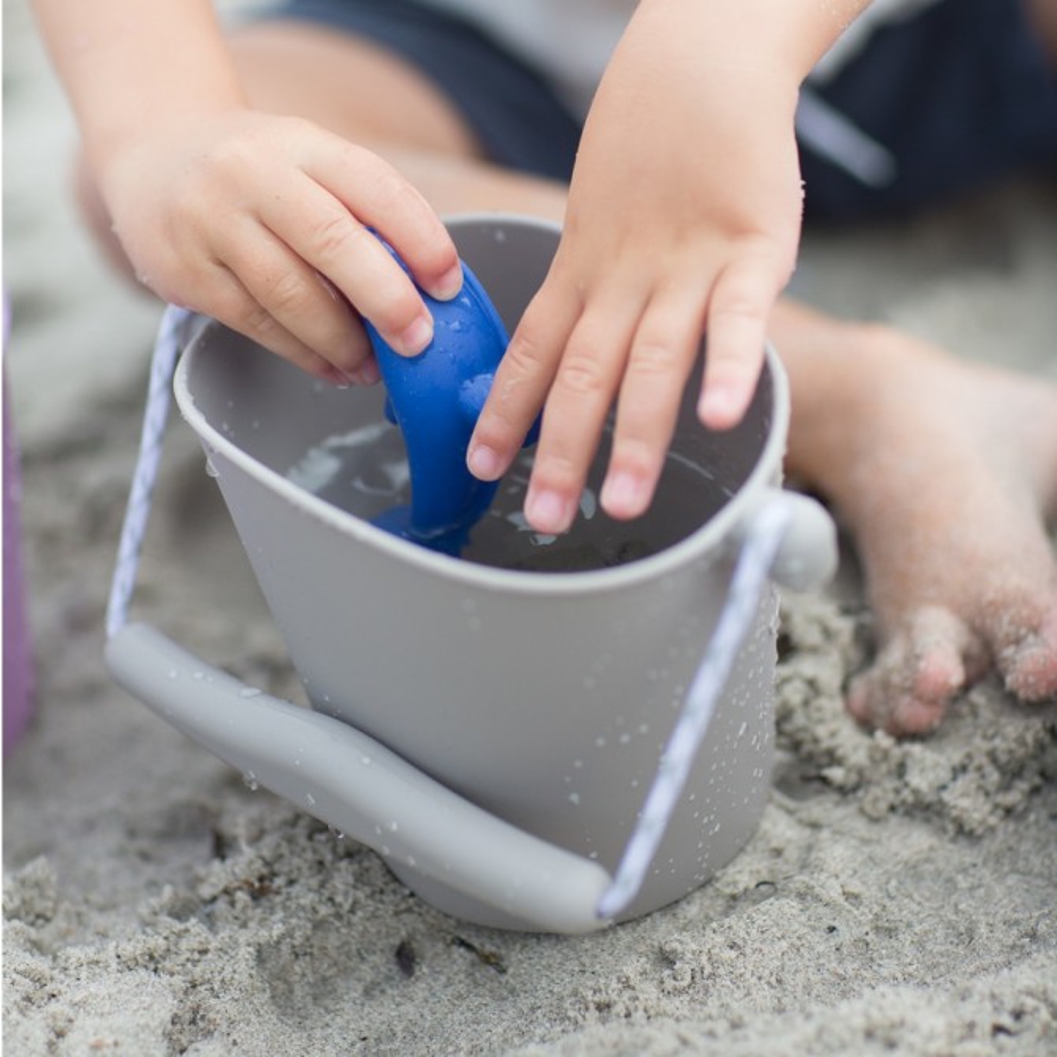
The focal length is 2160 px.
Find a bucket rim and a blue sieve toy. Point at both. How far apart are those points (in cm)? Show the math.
Bucket rim: at (496, 575), depth ≈ 50.1 cm
Blue sieve toy: at (444, 414), depth ≈ 57.7 cm
Offset in the image plane ≈ 4.4 cm
Depth offset = 57.7 - 50.1 = 7.6 cm
Straight-line distance = √(offset in the image plane² + depth offset²) = √(4.4² + 7.6²) = 8.8 cm
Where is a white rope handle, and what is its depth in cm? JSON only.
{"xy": [698, 707], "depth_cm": 51.2}
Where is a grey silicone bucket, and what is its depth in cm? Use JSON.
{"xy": [486, 652], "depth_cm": 52.3}
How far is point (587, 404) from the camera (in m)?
0.54
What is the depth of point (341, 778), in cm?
55.9
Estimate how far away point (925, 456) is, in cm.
71.2
